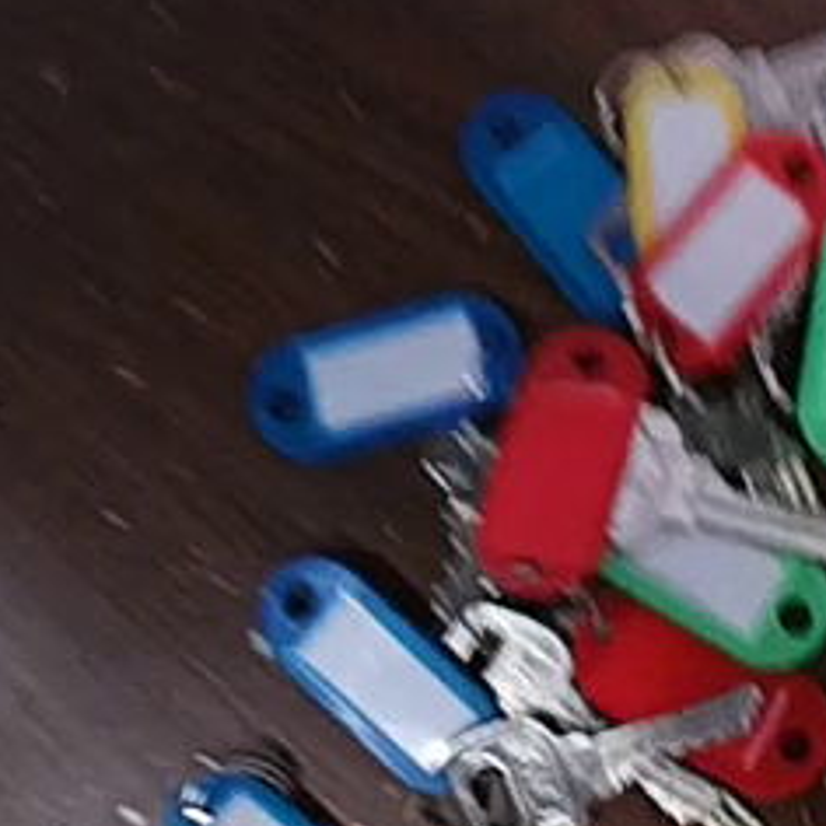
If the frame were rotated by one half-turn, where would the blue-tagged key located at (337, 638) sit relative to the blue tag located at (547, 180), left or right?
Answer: Right
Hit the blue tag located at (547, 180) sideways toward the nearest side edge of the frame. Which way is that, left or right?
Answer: Right
